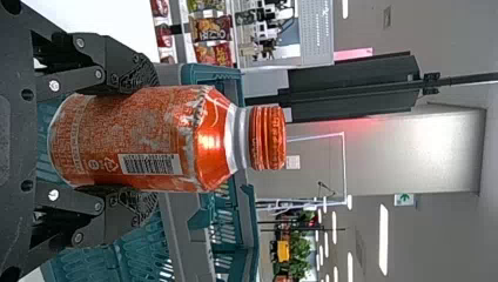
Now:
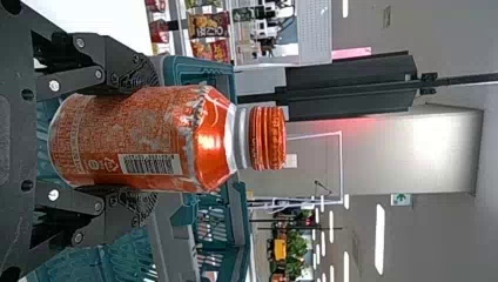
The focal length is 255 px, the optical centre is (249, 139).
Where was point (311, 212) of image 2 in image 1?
[314, 213]
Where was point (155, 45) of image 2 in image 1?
[159, 49]
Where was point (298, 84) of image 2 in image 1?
[301, 85]
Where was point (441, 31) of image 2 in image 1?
[441, 30]
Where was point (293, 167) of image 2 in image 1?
[296, 168]
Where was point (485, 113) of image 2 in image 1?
[488, 112]
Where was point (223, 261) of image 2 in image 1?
[233, 263]
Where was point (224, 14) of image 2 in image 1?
[227, 18]
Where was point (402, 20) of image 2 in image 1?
[402, 20]
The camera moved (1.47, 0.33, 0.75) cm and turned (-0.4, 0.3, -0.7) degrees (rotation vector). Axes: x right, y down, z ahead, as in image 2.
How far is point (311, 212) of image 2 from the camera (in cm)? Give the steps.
In image 1: (314, 213)
Lens distortion: small
Corrected for the turn = (314, 213) rotated by (0.4, -0.3, 0.7) degrees = (312, 212)
Shift in x = 312 - 311 = 1 px, too small to triangulate
Depth by eye: about 560.6 cm
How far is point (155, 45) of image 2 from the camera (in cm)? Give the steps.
In image 1: (159, 49)
Lens distortion: small
Corrected for the turn = (159, 49) rotated by (0.4, -0.3, 0.7) degrees = (158, 46)
Shift in x = 158 - 155 = 3 px, too small to triangulate
Depth by eye: about 141.9 cm
